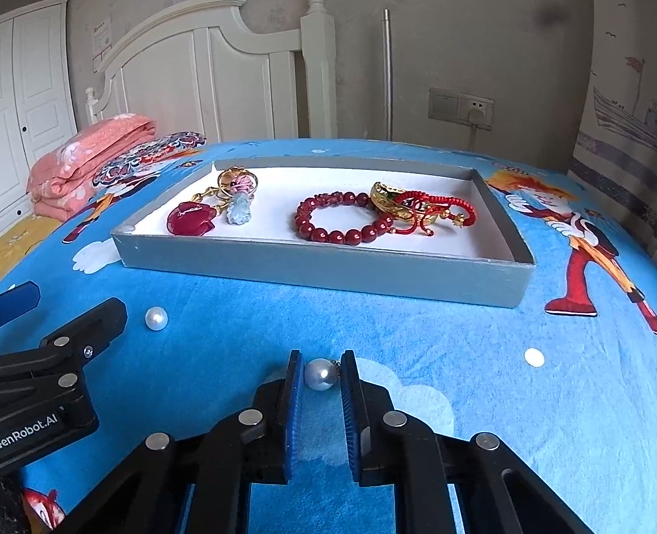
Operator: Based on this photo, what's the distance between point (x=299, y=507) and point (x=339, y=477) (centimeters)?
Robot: My estimate is 1.9 cm.
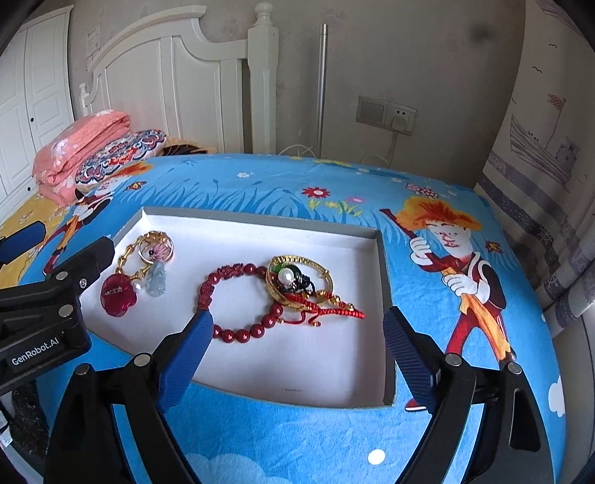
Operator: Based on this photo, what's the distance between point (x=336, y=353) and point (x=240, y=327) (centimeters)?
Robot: My estimate is 7.9 cm.
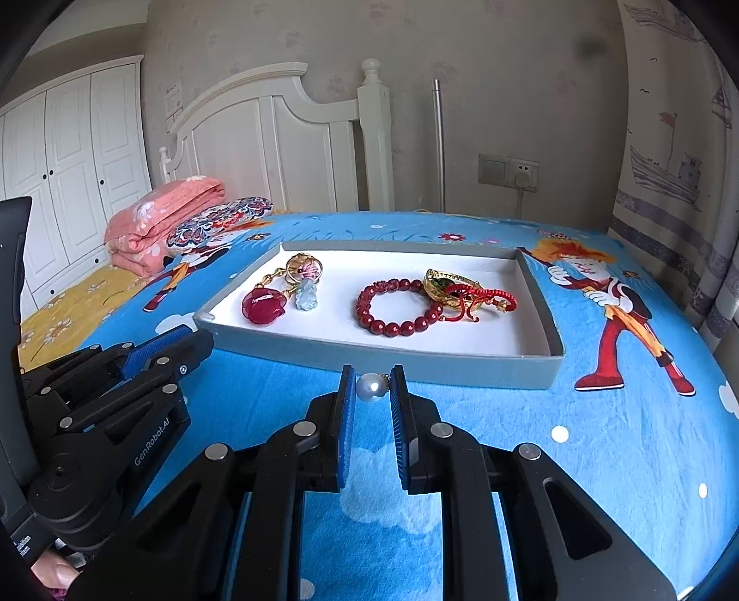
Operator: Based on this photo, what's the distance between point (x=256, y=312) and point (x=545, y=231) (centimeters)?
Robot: My estimate is 46.6 cm.
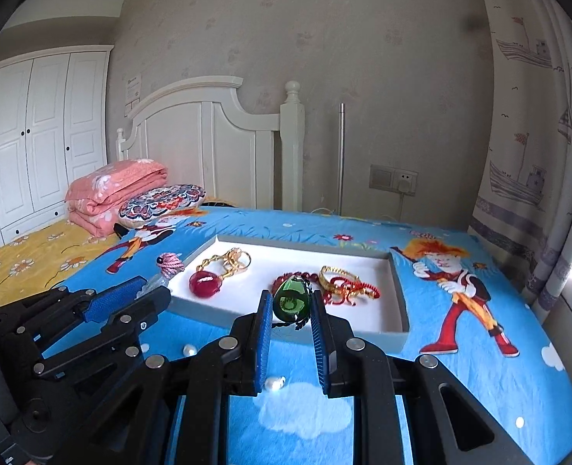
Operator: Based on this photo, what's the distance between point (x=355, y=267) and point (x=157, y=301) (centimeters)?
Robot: My estimate is 28.5 cm.
